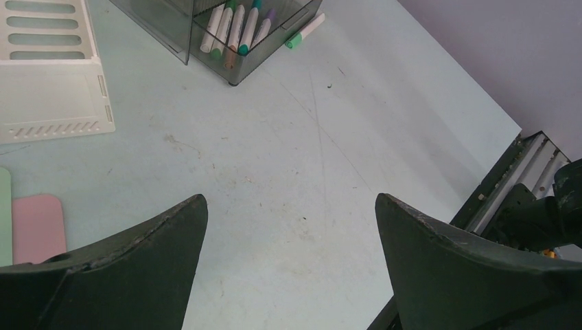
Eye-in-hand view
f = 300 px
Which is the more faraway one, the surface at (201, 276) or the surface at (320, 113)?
The surface at (320, 113)
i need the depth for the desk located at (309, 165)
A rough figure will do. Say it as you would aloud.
Three hundred fifty millimetres
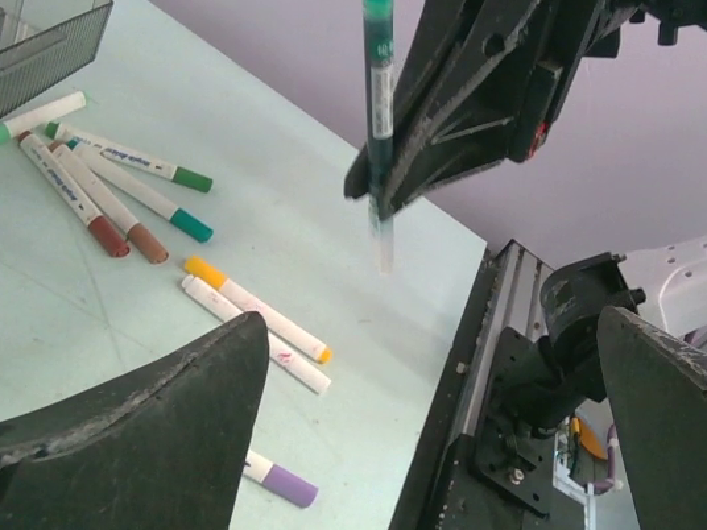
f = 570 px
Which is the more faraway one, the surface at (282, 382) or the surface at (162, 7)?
The surface at (162, 7)
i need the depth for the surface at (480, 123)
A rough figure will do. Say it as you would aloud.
Two hundred forty-two millimetres
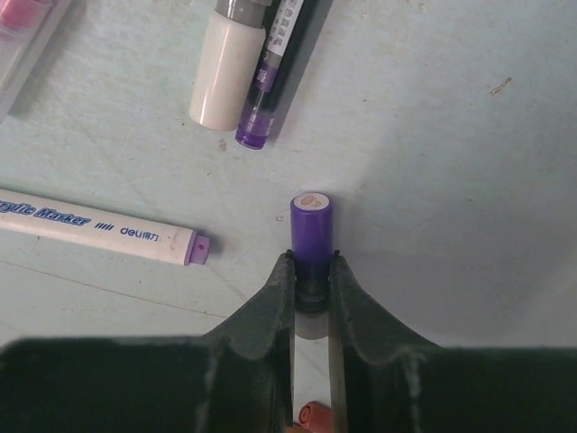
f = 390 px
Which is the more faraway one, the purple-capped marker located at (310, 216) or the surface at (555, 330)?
The surface at (555, 330)
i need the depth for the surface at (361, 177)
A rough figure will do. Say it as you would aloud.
One hundred thirty-two millimetres
